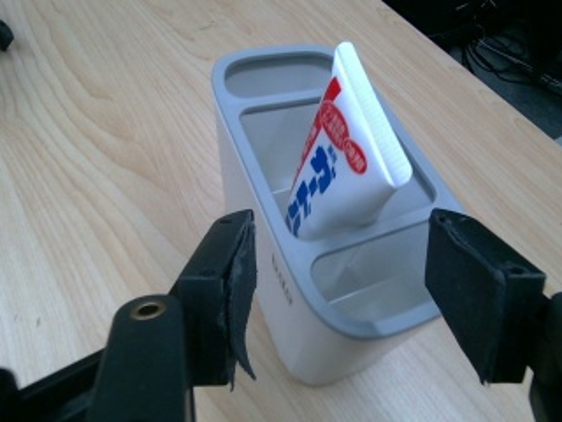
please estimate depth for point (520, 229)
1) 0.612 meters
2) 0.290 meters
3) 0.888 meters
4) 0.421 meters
2) 0.290 meters
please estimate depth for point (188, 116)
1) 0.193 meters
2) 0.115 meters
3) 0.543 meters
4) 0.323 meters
4) 0.323 meters
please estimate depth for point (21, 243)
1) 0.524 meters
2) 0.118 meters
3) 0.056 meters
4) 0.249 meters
4) 0.249 meters
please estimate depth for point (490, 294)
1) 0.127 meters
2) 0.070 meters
2) 0.070 meters
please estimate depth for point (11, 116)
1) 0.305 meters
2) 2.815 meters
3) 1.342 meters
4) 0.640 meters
1) 0.305 meters
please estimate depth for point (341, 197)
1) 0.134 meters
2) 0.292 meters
1) 0.134 meters
